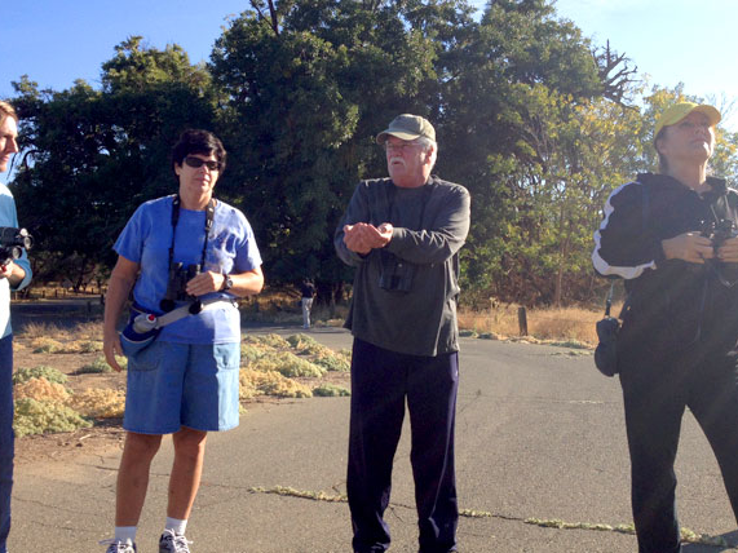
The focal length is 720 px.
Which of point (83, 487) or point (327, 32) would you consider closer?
point (83, 487)

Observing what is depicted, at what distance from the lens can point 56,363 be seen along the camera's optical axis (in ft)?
38.6

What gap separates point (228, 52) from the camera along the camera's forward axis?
29907mm

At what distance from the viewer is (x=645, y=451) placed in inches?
133

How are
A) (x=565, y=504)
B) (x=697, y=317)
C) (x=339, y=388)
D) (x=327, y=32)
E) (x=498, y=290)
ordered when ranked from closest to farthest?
(x=697, y=317), (x=565, y=504), (x=339, y=388), (x=327, y=32), (x=498, y=290)

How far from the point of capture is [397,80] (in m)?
27.8

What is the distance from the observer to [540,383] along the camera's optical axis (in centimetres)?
1096

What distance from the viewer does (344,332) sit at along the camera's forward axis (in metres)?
21.6

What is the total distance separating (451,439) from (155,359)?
1.57 meters

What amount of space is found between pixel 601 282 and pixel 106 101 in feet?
80.5

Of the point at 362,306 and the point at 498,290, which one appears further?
the point at 498,290

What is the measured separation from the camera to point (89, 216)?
32.3 metres

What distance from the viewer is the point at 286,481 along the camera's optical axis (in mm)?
5269

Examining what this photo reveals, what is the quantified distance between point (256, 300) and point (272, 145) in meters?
10.8

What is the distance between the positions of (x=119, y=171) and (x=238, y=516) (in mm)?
30447

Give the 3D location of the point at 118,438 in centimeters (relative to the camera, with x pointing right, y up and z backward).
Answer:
(-228, -148, -650)

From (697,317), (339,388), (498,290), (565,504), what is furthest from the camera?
(498,290)

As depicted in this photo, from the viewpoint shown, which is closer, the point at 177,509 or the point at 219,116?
the point at 177,509

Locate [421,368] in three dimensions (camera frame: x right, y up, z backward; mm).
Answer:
(273, -476, -3716)

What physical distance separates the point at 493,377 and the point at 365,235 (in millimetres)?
8429

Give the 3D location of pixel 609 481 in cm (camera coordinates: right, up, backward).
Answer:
(177, -151, -536)

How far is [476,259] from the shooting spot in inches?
1187

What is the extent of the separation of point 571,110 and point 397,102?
748cm
